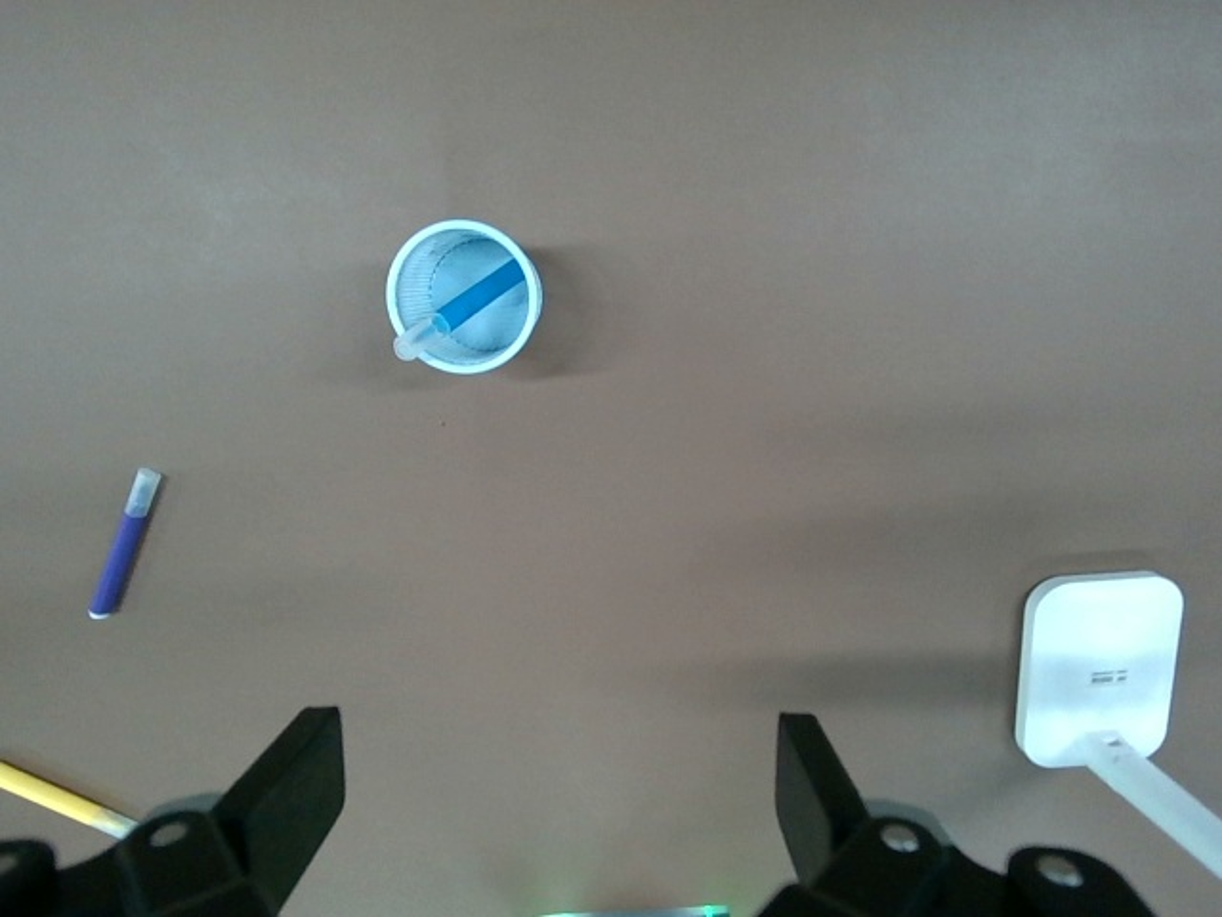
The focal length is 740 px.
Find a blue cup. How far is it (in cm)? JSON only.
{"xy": [531, 287], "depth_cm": 44.8}
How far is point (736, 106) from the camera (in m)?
0.505
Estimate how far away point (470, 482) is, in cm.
56.7
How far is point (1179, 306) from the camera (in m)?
0.539
